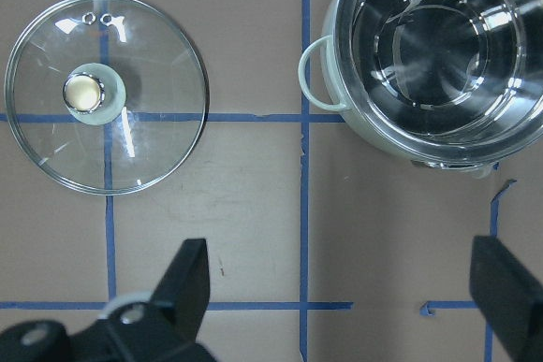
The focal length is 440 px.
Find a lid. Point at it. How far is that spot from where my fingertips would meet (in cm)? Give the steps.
Where the fingertips would meet: pixel (338, 249), depth ~ 15.9 cm
Lid: pixel (107, 84), depth ~ 47.7 cm
Forward = object depth - fingertip depth = 47.7 - 15.9 = 31.8 cm
Right of the fingertips ~ -23.0 cm
Down from the fingertips ~ -10.3 cm
Total distance = sqrt(forward**2 + right**2 + down**2) = sqrt(31.8**2 + (-23.0)**2 + (-10.3)**2) = 40.6 cm
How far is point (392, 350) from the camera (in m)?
0.56
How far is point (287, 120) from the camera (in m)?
0.53
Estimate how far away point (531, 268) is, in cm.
55.8
